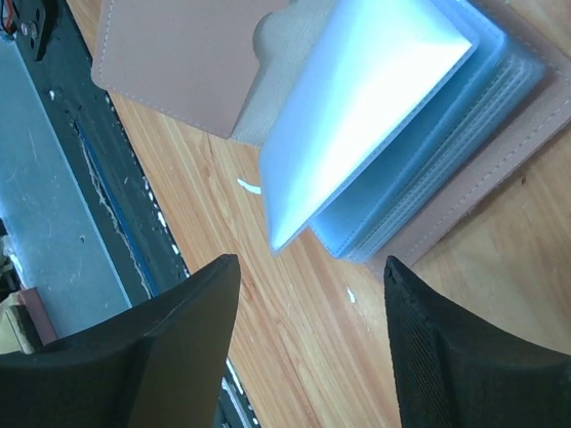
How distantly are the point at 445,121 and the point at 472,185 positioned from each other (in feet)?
0.10

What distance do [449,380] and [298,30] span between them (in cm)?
13.5

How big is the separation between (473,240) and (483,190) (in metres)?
0.02

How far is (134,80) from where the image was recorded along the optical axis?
0.17 meters

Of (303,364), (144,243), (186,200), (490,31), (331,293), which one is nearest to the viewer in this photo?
(490,31)

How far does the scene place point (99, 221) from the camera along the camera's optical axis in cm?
40.1

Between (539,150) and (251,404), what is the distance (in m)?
0.25

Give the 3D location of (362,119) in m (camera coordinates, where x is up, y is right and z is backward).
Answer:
(0.028, 0.023, -0.129)

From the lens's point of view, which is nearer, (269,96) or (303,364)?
(269,96)

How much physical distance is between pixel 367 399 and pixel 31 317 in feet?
1.96

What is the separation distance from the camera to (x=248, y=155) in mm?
225

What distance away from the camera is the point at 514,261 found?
0.14m

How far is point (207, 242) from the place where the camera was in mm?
279

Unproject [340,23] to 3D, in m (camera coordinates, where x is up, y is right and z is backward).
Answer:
(0.062, 0.018, -0.141)

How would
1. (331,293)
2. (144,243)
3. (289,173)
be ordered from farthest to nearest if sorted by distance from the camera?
(144,243) → (331,293) → (289,173)

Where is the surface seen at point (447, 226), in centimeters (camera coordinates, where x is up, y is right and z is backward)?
(-0.4, 5.6, -14.9)

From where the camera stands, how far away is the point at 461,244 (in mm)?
149

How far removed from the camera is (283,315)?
0.24m

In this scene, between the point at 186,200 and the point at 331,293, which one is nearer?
the point at 331,293

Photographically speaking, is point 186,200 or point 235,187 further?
point 186,200

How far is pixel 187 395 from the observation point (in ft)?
0.31

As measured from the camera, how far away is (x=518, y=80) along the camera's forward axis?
109 mm
